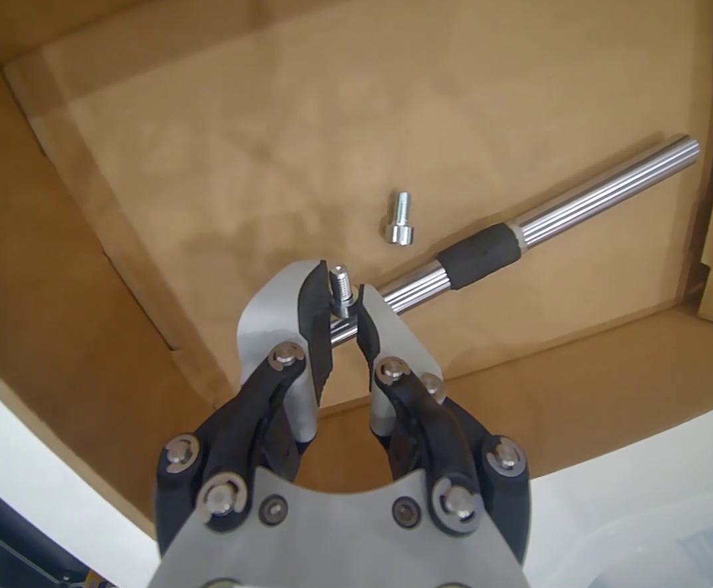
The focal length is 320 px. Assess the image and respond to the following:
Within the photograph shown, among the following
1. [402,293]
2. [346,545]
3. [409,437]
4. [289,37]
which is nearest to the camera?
[346,545]

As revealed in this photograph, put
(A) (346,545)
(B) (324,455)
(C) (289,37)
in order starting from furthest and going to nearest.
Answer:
(B) (324,455)
(C) (289,37)
(A) (346,545)

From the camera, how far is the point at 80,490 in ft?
0.619

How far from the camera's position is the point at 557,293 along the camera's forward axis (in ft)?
0.595

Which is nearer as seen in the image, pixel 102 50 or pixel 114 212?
pixel 102 50

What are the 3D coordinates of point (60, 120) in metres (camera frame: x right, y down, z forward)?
(-0.108, -0.064, 0.102)

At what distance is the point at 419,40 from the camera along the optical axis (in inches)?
4.58

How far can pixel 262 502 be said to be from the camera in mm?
62

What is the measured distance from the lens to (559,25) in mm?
122

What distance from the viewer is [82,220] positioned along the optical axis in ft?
0.379

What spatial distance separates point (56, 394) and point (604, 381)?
241 mm

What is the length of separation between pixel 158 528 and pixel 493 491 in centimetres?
7.0

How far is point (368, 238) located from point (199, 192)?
2.93 inches

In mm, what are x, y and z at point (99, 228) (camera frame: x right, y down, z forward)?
(-106, -27, 120)

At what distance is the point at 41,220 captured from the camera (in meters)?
0.097

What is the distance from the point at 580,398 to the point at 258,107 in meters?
0.204

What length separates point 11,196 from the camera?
3.44 inches

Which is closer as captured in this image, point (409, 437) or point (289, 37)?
point (409, 437)

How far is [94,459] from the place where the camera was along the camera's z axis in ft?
0.312

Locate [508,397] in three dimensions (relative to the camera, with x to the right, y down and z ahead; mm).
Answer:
(84, 57, 182)

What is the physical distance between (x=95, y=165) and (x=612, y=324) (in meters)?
0.279

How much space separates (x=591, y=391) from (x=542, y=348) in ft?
0.115
